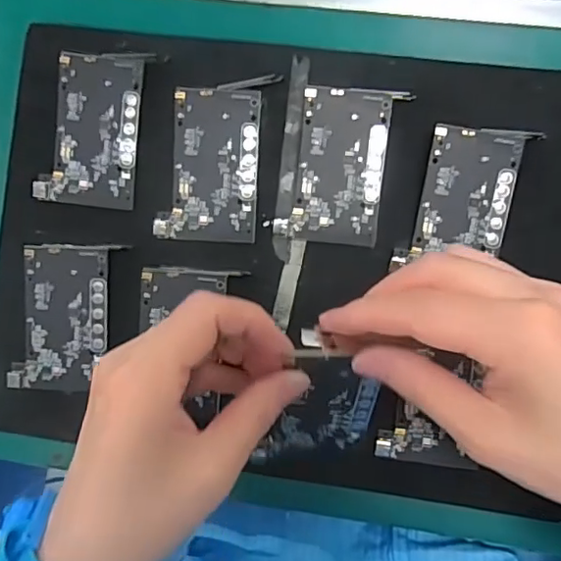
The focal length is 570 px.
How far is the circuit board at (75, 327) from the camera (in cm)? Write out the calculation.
Opposite edges: (76, 244), (57, 391)
True size ≈ 8.7 cm
Size in the image = √((76 - 57)² + (391 - 244)²) = 148 px
Distance = focal length · true size / size in the image = 570 · 8.7 / 148 = 33.5 cm
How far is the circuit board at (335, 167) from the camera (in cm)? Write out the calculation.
Opposite edges: (358, 89), (318, 242)
True size ≈ 9.0 cm
Size in the image = √((358 - 318)² + (242 - 89)²) = 158 px
Distance = focal length · true size / size in the image = 570 · 9.0 / 158 = 32.5 cm
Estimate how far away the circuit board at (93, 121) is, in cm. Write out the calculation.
Opposite edges: (104, 53), (81, 205)
True size ≈ 8.9 cm
Size in the image = √((104 - 81)² + (205 - 53)²) = 154 px
Distance = focal length · true size / size in the image = 570 · 8.9 / 154 = 32.9 cm
